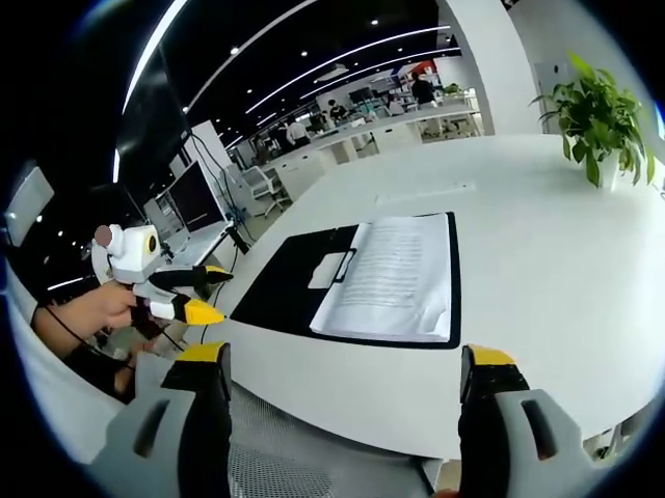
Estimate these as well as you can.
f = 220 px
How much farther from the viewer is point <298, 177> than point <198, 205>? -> Something like 217.3 centimetres.
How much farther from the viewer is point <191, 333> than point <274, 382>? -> Something like 19.6 centimetres.
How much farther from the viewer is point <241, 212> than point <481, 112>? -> Something like 167.5 centimetres.
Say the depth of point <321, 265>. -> 48.6 centimetres, roughly.
